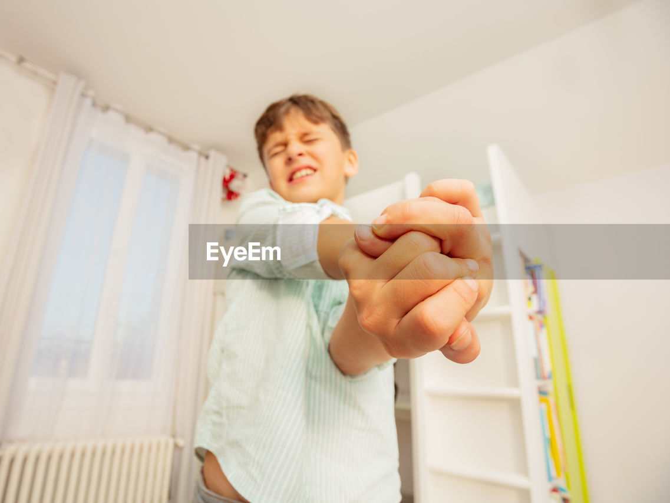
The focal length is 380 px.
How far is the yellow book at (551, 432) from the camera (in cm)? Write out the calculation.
Opposite edges: (546, 394), (558, 477)
Actual span ≈ 25.4 cm
Span in the image = sqrt((558 - 546)^2 + (477 - 394)^2) = 84 px
Distance from the camera = focal length * actual span / span in the image = 380 * 25.4 / 84 = 114.9 cm
